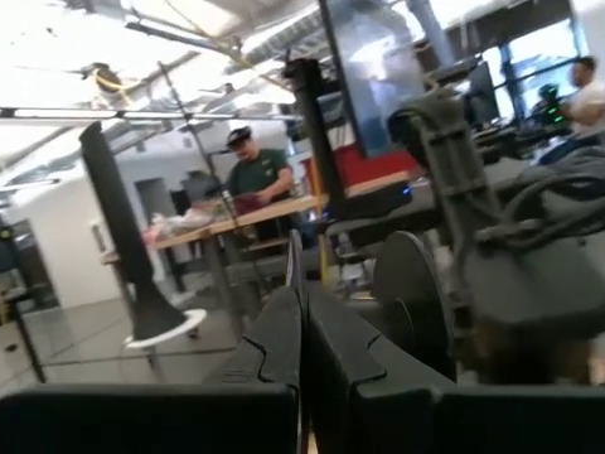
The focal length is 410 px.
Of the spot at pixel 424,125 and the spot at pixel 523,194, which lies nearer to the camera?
the spot at pixel 424,125
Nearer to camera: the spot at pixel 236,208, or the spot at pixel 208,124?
the spot at pixel 236,208
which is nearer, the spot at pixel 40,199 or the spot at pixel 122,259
the spot at pixel 122,259
